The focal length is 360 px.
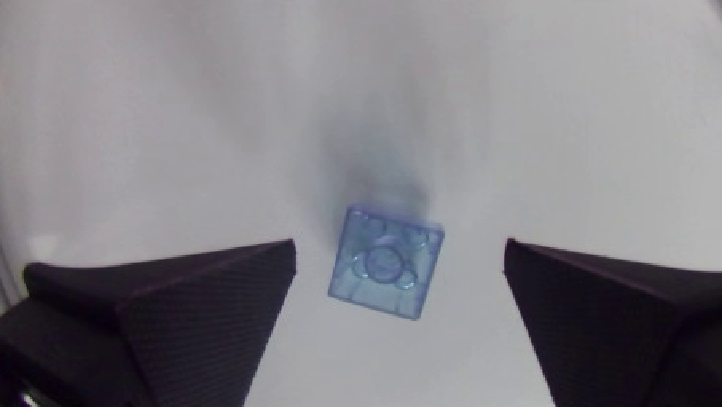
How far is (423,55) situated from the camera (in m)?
0.128

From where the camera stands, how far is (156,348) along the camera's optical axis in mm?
50

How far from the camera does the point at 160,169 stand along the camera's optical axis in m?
0.155

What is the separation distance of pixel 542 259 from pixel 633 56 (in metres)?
0.105

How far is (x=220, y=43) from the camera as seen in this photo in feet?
0.469

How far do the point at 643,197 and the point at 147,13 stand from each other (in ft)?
0.835

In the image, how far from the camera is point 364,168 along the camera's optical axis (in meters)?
0.136

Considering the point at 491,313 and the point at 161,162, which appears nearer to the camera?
the point at 491,313

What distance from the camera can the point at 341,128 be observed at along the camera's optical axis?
13.6 cm

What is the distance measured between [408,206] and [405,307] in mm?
38

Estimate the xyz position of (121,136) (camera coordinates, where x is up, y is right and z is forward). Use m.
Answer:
(0.030, -0.127, 0.159)

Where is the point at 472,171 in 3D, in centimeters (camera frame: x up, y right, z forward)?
(1.1, 4.1, 12.9)

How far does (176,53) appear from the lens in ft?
0.485

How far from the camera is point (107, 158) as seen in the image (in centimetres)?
16.2

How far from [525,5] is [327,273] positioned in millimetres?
134

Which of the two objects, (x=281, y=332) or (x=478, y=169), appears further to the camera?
(x=281, y=332)

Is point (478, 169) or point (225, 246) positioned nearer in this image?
point (478, 169)

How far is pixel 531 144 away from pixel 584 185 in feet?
0.091

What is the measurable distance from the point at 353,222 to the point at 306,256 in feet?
0.122

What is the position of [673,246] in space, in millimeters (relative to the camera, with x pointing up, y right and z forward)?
(-25, 135, 115)

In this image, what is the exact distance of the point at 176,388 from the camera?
0.054 metres
